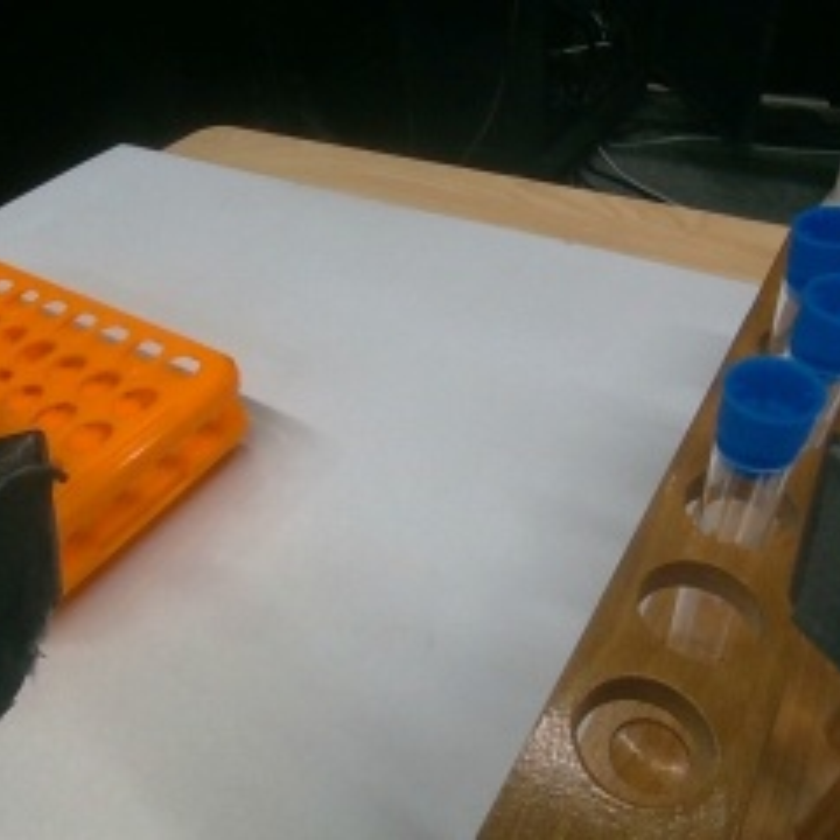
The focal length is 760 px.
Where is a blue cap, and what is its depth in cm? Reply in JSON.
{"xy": [771, 404], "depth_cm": 13.5}
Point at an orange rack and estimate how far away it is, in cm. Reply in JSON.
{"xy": [33, 358], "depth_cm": 33.0}
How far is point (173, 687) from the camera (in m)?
0.248
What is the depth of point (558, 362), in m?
0.341
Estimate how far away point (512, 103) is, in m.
1.513
